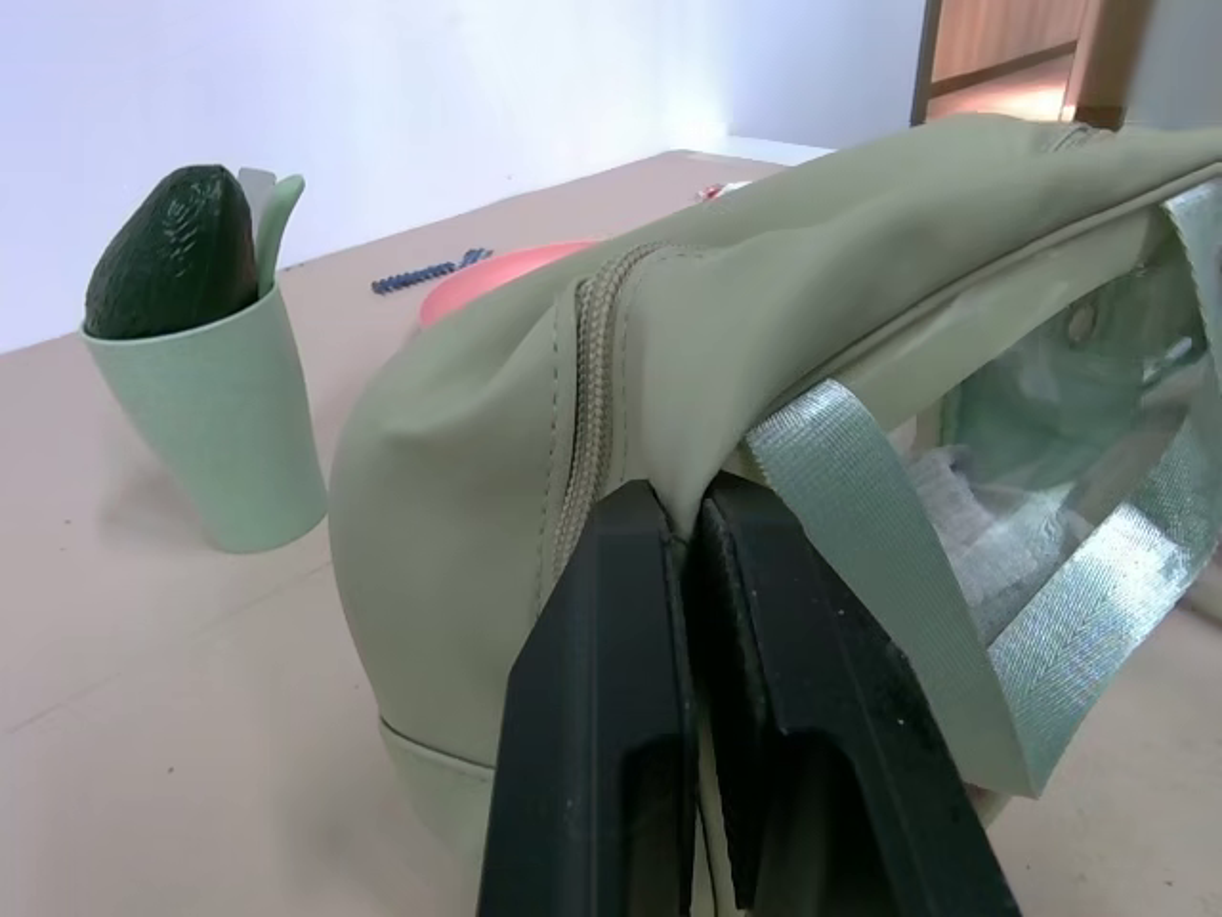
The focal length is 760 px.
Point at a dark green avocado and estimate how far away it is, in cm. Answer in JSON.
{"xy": [172, 247], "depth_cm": 26.4}
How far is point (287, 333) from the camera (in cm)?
30.2
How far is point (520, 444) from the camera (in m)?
0.11
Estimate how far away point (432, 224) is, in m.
0.72
